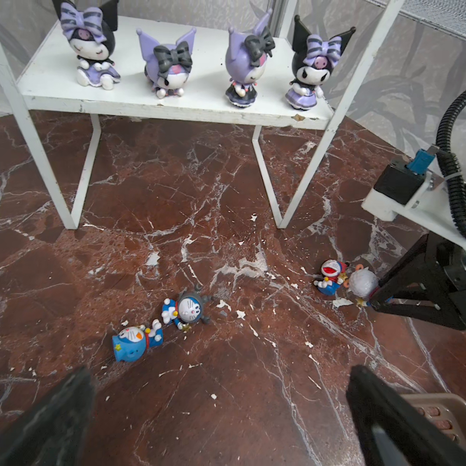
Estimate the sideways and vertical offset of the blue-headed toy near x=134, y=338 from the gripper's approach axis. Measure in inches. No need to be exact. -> Shift 3 inches left and 4 inches down.
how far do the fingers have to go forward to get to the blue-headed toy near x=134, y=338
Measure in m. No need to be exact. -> 0.12 meters from the fingertips.
